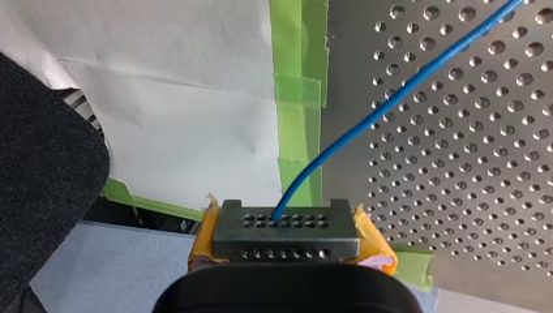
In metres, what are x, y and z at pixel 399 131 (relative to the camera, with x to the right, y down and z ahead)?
(0.095, -0.029, 0.308)

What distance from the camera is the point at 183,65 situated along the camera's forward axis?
355 millimetres

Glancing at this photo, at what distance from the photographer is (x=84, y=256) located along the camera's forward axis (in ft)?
1.907

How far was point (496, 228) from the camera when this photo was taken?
34.0 cm

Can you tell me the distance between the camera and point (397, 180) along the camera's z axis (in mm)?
344

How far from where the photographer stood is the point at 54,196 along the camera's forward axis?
450mm

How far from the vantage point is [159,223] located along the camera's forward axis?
23.08 inches

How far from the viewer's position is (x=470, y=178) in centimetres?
31.3

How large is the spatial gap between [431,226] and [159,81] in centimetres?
29.4

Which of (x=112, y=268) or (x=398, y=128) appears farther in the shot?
(x=112, y=268)

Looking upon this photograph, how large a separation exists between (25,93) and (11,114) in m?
0.031

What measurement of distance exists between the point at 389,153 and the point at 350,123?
4.2 cm

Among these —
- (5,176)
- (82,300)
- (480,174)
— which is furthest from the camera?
(82,300)

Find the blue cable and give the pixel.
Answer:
[391, 103]

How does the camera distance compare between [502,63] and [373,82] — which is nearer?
[502,63]

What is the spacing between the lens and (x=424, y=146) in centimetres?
30.8

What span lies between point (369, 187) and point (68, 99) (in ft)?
1.248

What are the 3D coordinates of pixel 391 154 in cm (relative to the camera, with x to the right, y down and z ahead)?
(9.4, -1.1, 32.5)
